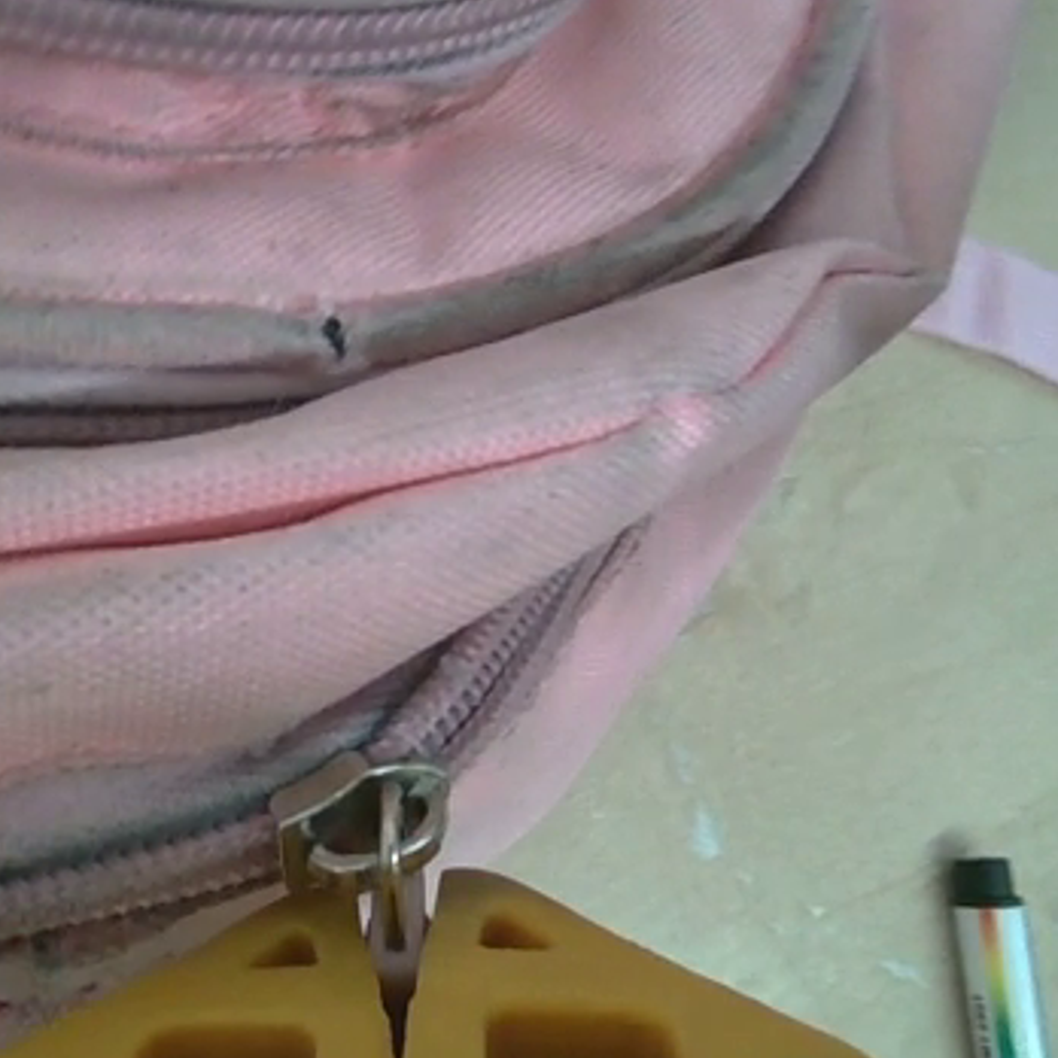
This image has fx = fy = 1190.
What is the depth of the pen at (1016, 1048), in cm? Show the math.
Real span: about 1.3 cm
Edge pixels: (973, 1055), (1048, 1044)
Span in the image = sqrt((1048 - 973)^2 + (1055 - 1044)^2) = 76 px
Distance from the camera = focal length * real span / span in the image = 1190 * 1.3 / 76 = 20.4 cm
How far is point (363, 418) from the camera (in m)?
0.08
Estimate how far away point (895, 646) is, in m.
0.21
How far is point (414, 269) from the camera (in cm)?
9.1
